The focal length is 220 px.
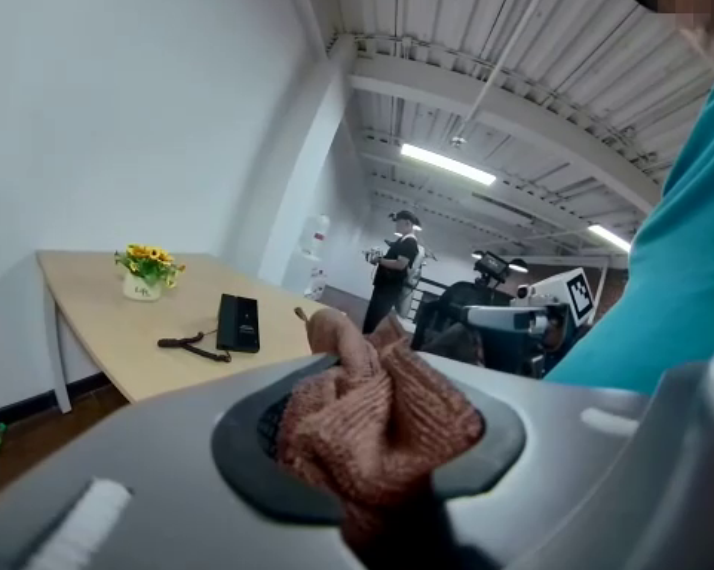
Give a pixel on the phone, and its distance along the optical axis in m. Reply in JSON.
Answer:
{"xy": [239, 324], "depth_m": 0.603}

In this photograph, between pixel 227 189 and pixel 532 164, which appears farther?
pixel 532 164

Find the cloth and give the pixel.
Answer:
(374, 426)

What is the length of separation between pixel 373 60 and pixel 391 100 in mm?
692

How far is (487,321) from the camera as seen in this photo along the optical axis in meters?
0.243

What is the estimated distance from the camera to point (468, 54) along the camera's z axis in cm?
114.0

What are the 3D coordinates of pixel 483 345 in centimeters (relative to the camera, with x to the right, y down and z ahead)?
(16.9, 8.5, 28.2)

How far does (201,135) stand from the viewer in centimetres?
84.7

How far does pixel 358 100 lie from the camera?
2291 mm

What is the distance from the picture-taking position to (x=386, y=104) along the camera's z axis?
87.51 inches

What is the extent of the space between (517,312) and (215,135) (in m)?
1.455

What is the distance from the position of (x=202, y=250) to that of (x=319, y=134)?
1287mm

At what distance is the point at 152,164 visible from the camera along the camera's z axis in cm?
68.3

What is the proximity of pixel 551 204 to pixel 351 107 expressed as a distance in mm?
3623

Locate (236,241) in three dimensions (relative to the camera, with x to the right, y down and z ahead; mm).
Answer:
(-916, -312, 1562)

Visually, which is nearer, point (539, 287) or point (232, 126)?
point (539, 287)

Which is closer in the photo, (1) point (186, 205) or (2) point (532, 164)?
(1) point (186, 205)

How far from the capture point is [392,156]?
3333 millimetres

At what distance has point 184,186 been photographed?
0.916m
